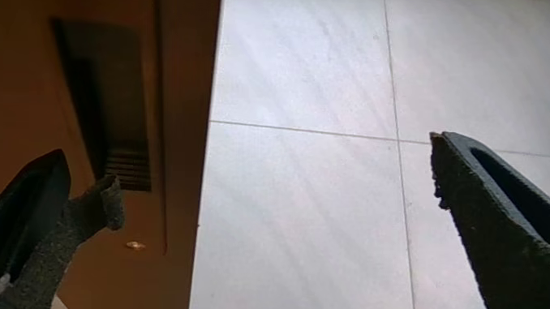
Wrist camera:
I want the one farther from the camera, the point at <330, 171> or the point at <506, 4>. The point at <506, 4>.
In the actual world, the point at <230, 96> is how far from the point at <403, 257>? 0.59 meters.
Can you tell how far the point at <230, 96> is from the camera? 1.38 meters.
depth of the point at <534, 72> 1.61 meters.
Determine the distance from the point at <506, 4> to the point at <247, 136>. 0.95 meters.
distance from the point at <330, 171> to the point at <534, 72>? 0.72 meters.
